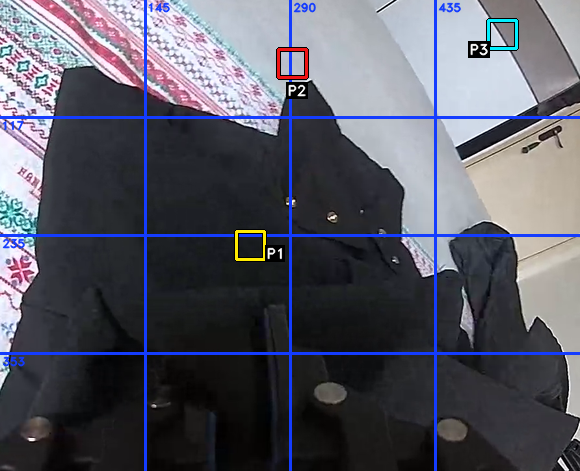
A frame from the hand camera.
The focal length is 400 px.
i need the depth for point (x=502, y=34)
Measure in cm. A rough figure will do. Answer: 174cm
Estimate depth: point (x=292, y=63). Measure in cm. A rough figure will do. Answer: 54cm
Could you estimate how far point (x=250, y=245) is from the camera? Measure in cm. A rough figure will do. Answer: 28cm
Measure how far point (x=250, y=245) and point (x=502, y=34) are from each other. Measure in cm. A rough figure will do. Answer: 217cm
